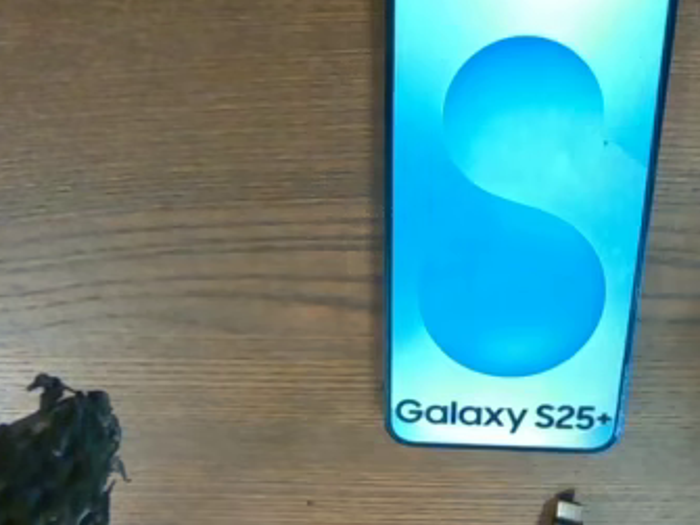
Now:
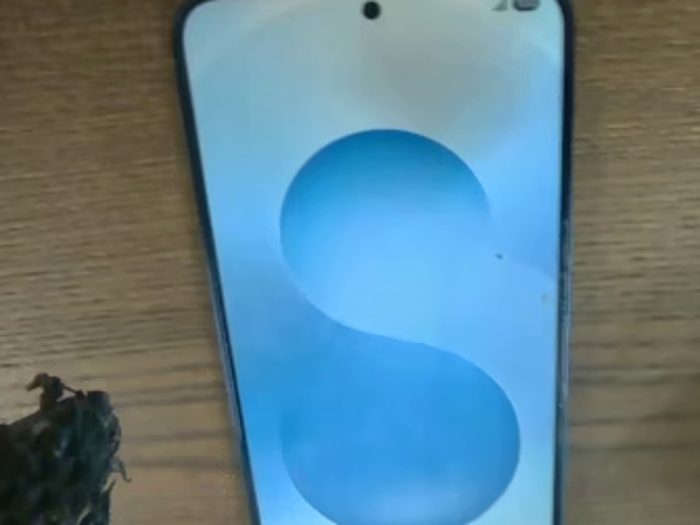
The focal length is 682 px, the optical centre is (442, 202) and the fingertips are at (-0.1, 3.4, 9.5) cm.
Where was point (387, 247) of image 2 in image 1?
[523, 130]
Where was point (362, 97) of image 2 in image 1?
[519, 10]
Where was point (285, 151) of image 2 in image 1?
[456, 48]
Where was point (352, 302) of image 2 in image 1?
[491, 173]
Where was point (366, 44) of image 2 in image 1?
out of view
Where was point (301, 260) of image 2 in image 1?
[458, 136]
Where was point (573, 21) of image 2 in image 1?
out of view
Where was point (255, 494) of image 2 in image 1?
[391, 330]
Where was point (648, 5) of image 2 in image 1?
out of view
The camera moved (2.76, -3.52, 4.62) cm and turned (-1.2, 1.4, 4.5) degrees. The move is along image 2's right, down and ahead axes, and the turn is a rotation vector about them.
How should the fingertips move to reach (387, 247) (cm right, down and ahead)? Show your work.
Match in image 1: (523, 130)
Lens distortion: small
With the camera's turn undone = (523, 130) rotated by (1.2, -1.4, -4.5) degrees = (500, 110)
Parallax in y = 110 - 247 = -137 px
Pixels from centre = 110 - 202 = -92 px
Depth = (focal length * move down - pixels from centre * move ahead) / parallax = (682 * (-3.52) - (-92) * 4.62) / (-137) = (-2400.64 - (-425.04)) / (-137) = -1975.6 / (-137) = 14.4 cm
Right of the camera = (x - centre x) * depth / focal length = (387 - 442) * 14.4 / 682 = -1.2 cm
Down from the camera = (y - centre y) * depth / focal length = (247 - 202) * 14.4 / 682 = 1.0 cm
Offset = (right, down, depth) - fingertips = (-1.2, 1.0, 14.4) - (-0.1, 3.4, 9.5) = (-1.1, -2.4, 4.9) cm
Between the fingers? no
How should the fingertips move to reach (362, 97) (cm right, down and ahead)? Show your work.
Match in image 1: (519, 10)
Lens distortion: small
With the camera's turn undone = (519, 10) rotated by (1.2, -1.4, -4.5) degrees = (487, -10)
Parallax in x = 487 - 362 = 125 px
Pixels from centre = 487 - 442 = 45 px
Depth = (focal length * move right - pixels from centre * move ahead) / parallax = (682 * 2.76 - 45 * 4.62) / 125 = (1882.32 - 207.9) / 125 = 1674.42 / 125 = 13.4 cm
Right of the camera = (x - centre x) * depth / focal length = (362 - 442) * 13.4 / 682 = -1.6 cm
Down from the camera = (y - centre y) * depth / focal length = (97 - 202) * 13.4 / 682 = -2.1 cm
Offset = (right, down, depth) - fingertips = (-1.6, -2.1, 13.4) - (-0.1, 3.4, 9.5) = (-1.5, -5.5, 3.9) cm
Between the fingers? no
